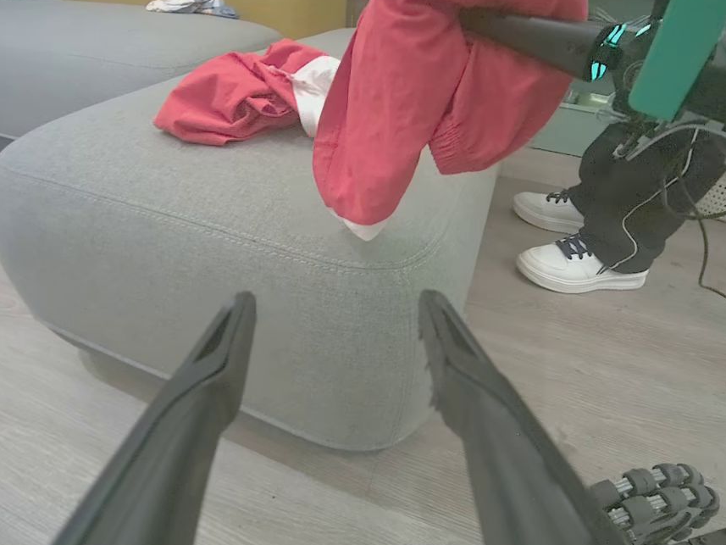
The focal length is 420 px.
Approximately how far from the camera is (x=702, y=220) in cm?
116.9

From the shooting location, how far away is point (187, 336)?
0.42 m

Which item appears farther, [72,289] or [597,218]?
[597,218]

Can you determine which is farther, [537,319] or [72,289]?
[537,319]

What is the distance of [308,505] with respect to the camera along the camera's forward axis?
0.52 meters

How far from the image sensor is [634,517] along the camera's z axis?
0.35m

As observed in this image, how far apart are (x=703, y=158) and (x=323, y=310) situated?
2.284 ft

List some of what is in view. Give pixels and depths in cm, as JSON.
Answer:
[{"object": "long grey couch", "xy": [21, 47], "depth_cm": 87.1}]

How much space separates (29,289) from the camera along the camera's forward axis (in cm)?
49.6

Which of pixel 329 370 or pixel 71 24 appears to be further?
pixel 71 24

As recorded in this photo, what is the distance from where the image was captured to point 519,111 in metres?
0.23

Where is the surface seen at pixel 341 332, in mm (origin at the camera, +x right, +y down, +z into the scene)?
(-19, 52, 365)

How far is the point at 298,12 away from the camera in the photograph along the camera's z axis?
121.3cm

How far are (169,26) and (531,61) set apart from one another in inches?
41.87

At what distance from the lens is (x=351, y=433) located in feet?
1.44

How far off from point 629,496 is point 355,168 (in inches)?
14.50

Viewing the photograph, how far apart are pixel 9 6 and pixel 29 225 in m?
1.26

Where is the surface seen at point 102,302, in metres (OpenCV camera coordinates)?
(-0.287, 0.033, 0.446)
